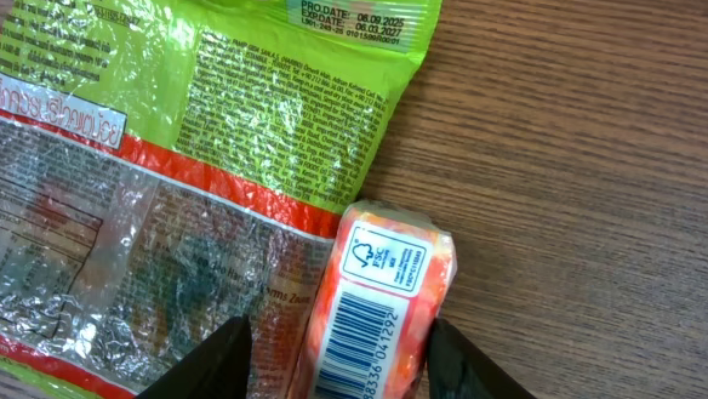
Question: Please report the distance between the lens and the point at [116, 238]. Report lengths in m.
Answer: 0.128

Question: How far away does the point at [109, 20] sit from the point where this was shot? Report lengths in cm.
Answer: 11.9

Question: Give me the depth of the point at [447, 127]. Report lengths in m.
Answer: 0.137

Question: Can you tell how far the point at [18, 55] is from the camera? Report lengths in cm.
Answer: 12.5

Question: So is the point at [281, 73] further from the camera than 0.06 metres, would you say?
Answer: Yes

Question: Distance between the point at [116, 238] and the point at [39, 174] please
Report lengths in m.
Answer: 0.036

